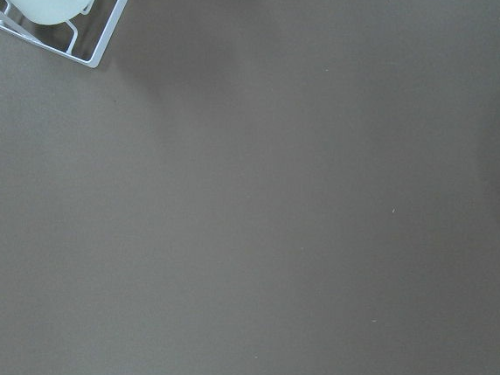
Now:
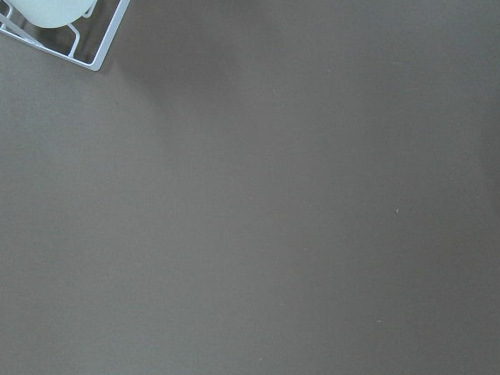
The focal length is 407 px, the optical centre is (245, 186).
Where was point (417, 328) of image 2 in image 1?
[412, 328]
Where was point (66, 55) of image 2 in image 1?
[64, 52]
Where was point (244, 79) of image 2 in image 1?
[242, 77]
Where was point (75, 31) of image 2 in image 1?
[73, 28]
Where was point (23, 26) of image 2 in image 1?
[20, 23]
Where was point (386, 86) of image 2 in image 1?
[384, 87]
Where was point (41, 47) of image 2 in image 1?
[39, 44]
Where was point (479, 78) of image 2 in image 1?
[477, 79]
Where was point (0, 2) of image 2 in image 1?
out of view
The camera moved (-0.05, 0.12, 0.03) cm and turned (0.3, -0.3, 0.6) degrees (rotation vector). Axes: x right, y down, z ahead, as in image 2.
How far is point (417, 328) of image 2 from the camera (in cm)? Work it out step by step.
In image 1: (412, 328)
Lens distortion: small
Corrected for the turn = (412, 328) rotated by (-0.3, 0.3, -0.6) degrees = (416, 329)
Parallax in x = 416 - 417 = -1 px, too small to triangulate
Depth ≈ 36.2 cm
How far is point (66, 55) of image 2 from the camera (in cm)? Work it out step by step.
In image 1: (64, 52)
Lens distortion: small
Corrected for the turn = (64, 52) rotated by (-0.3, 0.3, -0.6) degrees = (65, 57)
Parallax in y = 57 - 55 = 2 px, too small to triangulate
Depth ≈ 40.5 cm
